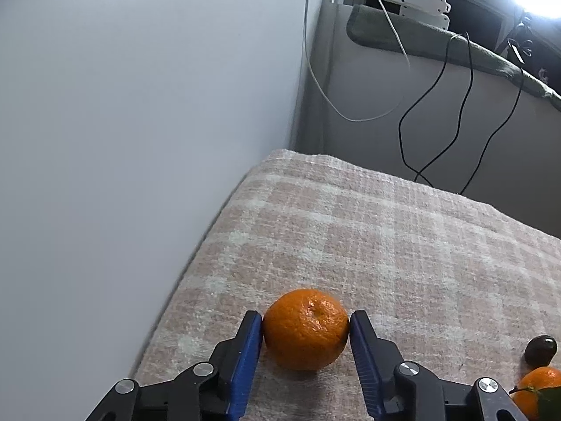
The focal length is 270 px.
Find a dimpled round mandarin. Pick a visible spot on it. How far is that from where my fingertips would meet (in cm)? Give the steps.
Where the fingertips would meet: pixel (306, 318), depth ≈ 13.1 cm
Dimpled round mandarin: pixel (306, 329), depth ≈ 10.7 cm
Forward = object depth - fingertip depth = 10.7 - 13.1 = -2.4 cm
Right of the fingertips ≈ 0.0 cm
Down from the fingertips ≈ -0.2 cm
Total distance = √(forward² + right² + down²) = √((-2.4)² + 0.0² + (-0.2)²) = 2.4 cm
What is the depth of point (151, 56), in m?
0.082
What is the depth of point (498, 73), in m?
0.326
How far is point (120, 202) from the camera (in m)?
0.097
